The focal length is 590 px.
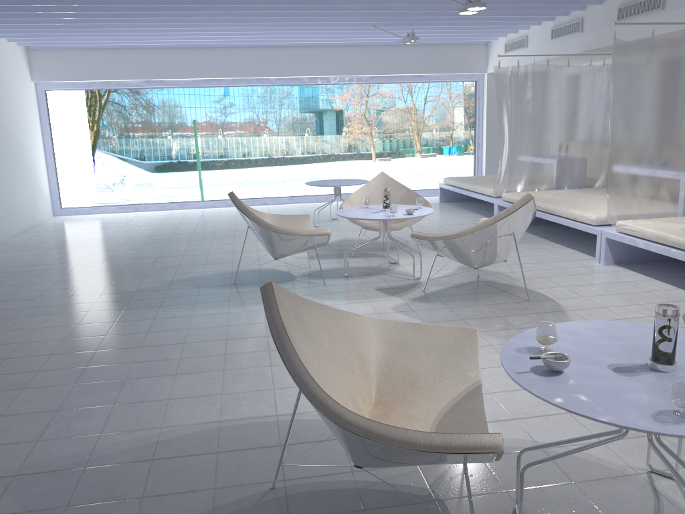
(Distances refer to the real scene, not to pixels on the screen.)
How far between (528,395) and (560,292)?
1817 millimetres

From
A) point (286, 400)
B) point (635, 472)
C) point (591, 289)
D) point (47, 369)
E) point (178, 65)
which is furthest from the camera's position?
point (178, 65)

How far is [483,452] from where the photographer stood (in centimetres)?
151

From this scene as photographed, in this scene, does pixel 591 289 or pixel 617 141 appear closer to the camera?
pixel 591 289

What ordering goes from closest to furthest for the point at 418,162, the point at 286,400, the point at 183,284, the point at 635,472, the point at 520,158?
the point at 635,472
the point at 286,400
the point at 183,284
the point at 520,158
the point at 418,162

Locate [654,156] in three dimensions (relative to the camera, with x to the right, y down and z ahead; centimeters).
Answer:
(264, -85, 502)

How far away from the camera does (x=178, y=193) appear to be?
36.2 ft

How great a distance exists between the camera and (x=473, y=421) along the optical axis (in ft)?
6.31

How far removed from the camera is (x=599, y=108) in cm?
719

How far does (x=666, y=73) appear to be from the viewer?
492 centimetres

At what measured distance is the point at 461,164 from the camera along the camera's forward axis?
11815mm

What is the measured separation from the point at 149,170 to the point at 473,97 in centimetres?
632

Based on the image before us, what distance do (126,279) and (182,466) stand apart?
3.21 meters

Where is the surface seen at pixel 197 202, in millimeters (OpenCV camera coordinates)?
(-2333, -878, 9555)

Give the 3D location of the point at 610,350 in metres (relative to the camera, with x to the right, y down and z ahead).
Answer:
(0.84, 0.29, 1.87)

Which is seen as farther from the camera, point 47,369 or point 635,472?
point 47,369

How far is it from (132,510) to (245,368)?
1.20m

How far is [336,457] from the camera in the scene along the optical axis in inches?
90.3

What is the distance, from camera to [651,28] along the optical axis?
580cm

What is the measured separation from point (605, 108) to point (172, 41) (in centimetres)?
593

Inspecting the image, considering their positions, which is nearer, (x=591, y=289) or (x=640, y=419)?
(x=640, y=419)

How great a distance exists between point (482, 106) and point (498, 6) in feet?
10.9

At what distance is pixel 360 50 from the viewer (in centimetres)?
932
